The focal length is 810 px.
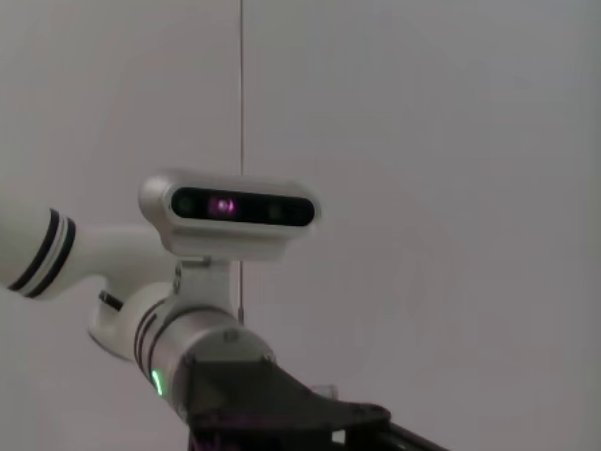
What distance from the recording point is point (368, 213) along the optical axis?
754 millimetres

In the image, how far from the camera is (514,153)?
776mm

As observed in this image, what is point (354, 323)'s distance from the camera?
29.76 inches

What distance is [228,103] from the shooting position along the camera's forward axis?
72.5cm

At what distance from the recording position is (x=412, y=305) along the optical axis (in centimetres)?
76.6

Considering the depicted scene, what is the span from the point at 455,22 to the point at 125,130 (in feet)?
1.045

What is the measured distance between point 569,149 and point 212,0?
365 mm

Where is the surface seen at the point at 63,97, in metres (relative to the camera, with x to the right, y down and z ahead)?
(-0.203, -0.110, 0.704)

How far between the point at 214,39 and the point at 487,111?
26.3cm

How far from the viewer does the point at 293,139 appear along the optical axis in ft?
2.417

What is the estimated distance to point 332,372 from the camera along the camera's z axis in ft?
2.471

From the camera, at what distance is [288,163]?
73.7 centimetres

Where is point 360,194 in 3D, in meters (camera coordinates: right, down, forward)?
(0.056, -0.029, 0.751)

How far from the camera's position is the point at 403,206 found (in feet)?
2.492

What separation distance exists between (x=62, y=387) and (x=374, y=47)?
1.349 ft

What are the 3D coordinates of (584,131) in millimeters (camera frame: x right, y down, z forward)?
(275, -91, 786)

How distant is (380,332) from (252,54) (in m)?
0.282

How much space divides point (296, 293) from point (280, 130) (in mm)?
150
